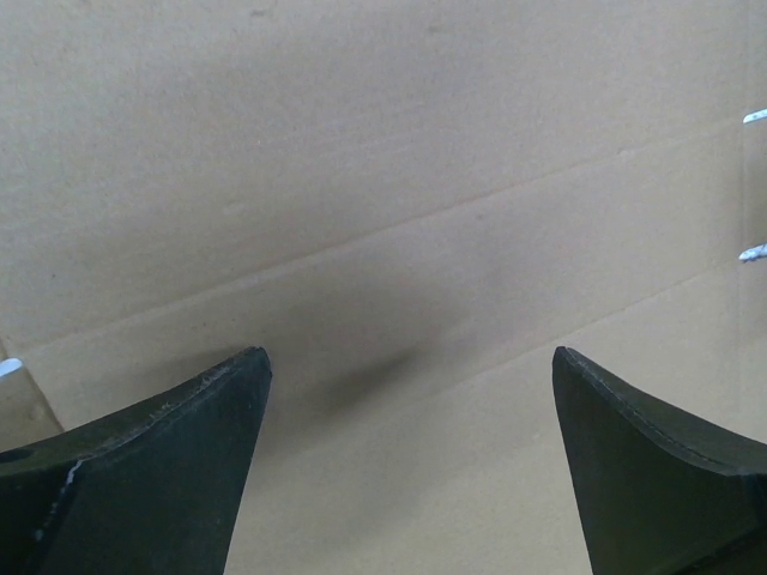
finger-to-cardboard near (405,191) gap (centimetres): 5.1
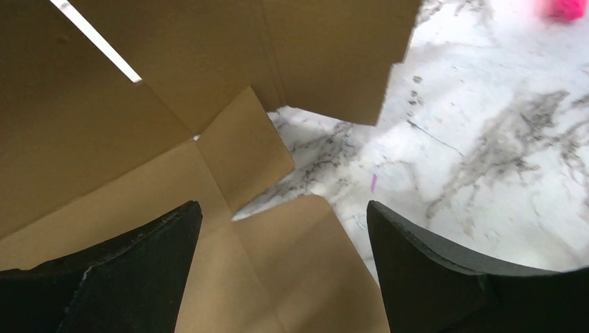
finger-to-box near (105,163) gap (centimetres): 11.4
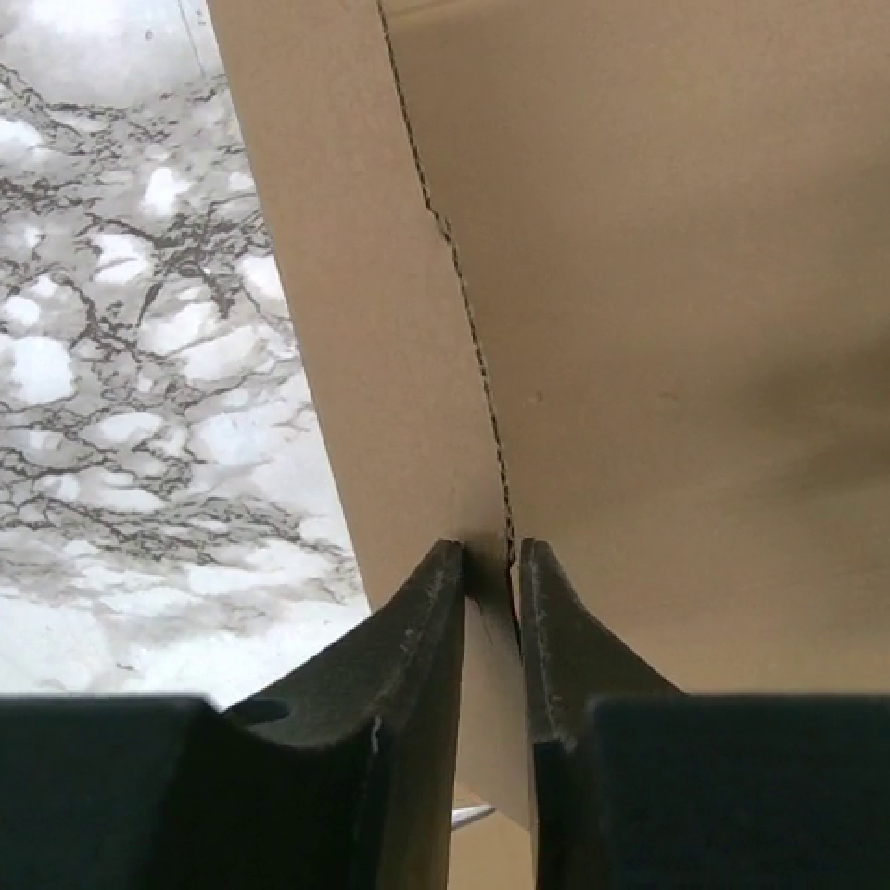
finger-to-cardboard near (673,230) gap (centimetres): 11.9
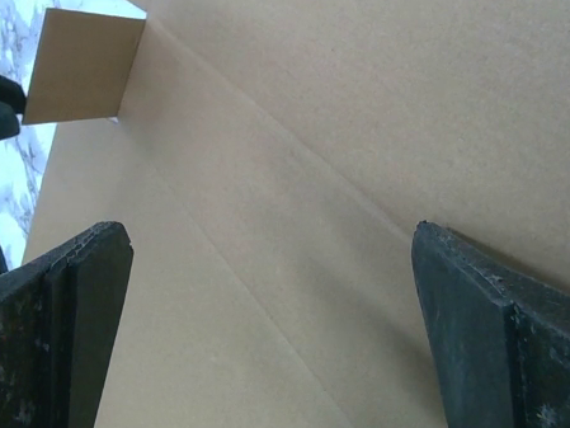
finger-to-cardboard near (89,41) gap (centimetres): 16.4
